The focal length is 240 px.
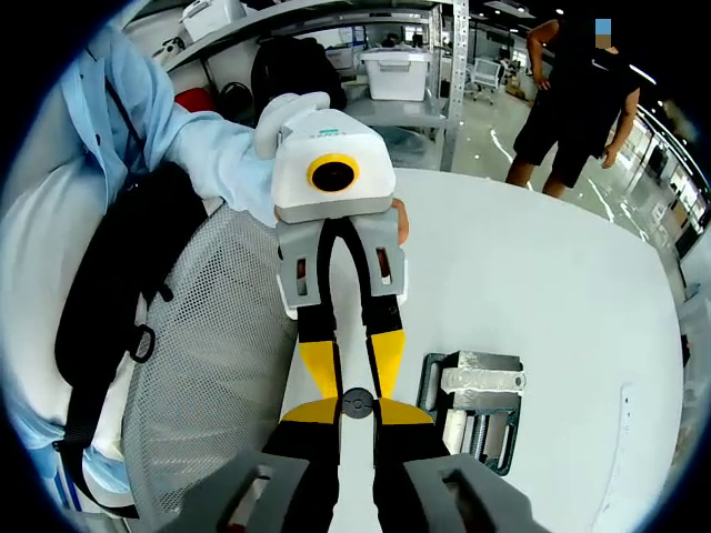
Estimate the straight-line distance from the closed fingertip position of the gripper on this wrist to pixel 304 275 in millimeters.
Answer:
80

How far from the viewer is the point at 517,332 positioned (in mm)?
263

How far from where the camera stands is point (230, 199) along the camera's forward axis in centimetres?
21.0

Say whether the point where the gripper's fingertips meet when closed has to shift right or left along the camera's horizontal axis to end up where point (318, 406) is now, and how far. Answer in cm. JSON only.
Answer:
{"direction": "left", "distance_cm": 2.2}

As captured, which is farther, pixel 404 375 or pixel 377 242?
pixel 404 375

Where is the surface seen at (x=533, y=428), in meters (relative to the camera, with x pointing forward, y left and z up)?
(0.196, -0.227, -0.187)

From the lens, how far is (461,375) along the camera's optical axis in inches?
8.10

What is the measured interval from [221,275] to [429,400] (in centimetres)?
27.9

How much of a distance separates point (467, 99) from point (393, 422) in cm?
436.0

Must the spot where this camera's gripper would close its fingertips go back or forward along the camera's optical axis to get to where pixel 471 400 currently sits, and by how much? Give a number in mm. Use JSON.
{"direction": "forward", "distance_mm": 70}

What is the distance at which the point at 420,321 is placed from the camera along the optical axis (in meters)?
0.287

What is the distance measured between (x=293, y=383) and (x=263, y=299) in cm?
11.4

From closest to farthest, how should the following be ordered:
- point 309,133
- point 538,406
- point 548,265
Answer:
point 309,133, point 538,406, point 548,265

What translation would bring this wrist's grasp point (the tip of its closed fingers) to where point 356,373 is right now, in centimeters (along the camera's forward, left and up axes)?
(13.6, 0.7, -4.5)

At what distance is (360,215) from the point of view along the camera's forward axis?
0.514 ft

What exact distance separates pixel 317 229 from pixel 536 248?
38.5 centimetres

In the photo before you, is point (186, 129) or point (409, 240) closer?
point (186, 129)

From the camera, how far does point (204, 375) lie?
0.735 ft

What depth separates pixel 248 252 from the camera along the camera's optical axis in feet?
0.865

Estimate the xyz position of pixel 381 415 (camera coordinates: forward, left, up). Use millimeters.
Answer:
(88, -10, -56)

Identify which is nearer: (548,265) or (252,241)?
(252,241)

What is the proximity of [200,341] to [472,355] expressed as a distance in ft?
0.995

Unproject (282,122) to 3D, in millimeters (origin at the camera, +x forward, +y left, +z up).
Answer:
(106, 43, 92)

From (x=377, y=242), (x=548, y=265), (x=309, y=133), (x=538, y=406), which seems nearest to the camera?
(x=309, y=133)

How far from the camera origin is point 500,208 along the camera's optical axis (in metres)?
0.377

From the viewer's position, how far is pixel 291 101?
0.103 m

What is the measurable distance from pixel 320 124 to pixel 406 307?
242 millimetres
